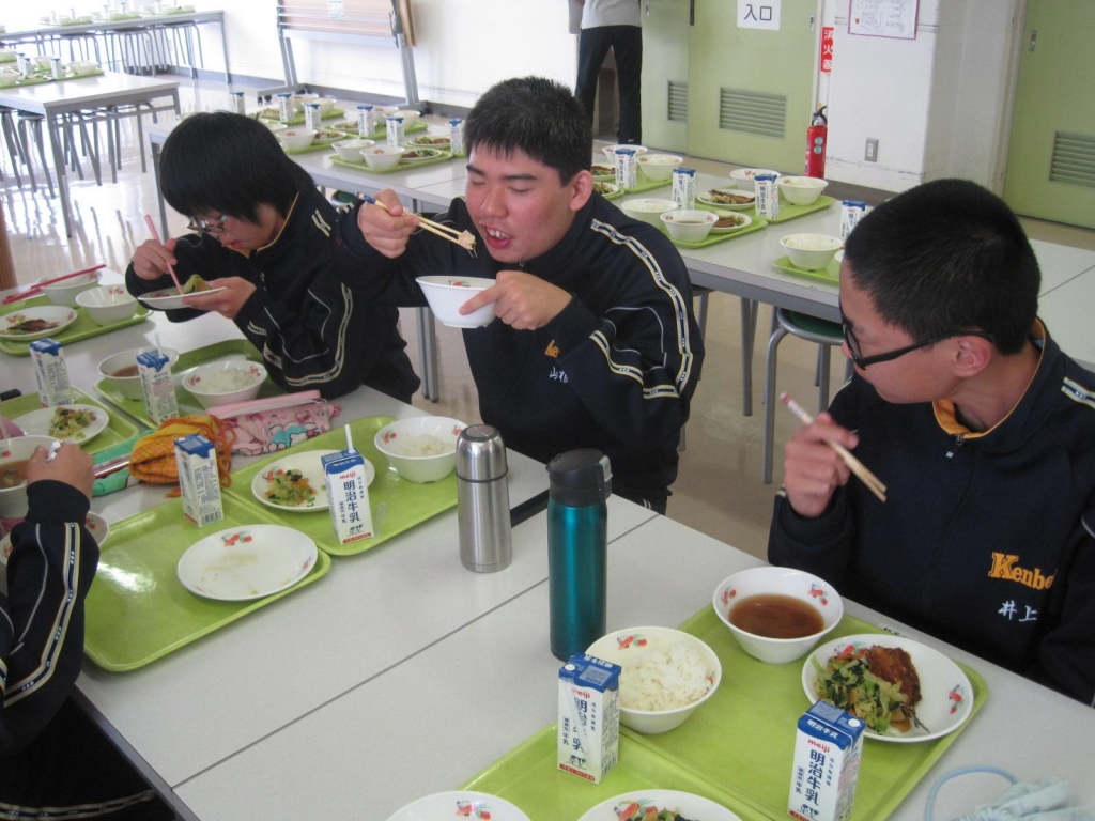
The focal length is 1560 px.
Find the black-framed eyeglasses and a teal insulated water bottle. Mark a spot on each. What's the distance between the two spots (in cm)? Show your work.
Black-framed eyeglasses: at (899, 352), depth: about 162.2 cm
Teal insulated water bottle: at (579, 548), depth: about 156.8 cm
Difference across the image: about 39.1 cm
Depth difference = 162.2 - 156.8 = 5.4 cm
Distance = sqrt(difference across the image^2 + depth difference^2) = sqrt(39.1^2 + 5.4^2) = 39.5 cm
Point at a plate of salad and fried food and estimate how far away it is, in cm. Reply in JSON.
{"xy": [891, 686], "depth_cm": 151.5}
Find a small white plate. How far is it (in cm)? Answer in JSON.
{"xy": [931, 685], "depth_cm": 154.4}
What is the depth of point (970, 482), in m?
1.707
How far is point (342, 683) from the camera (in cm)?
158.9
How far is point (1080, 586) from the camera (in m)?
1.651
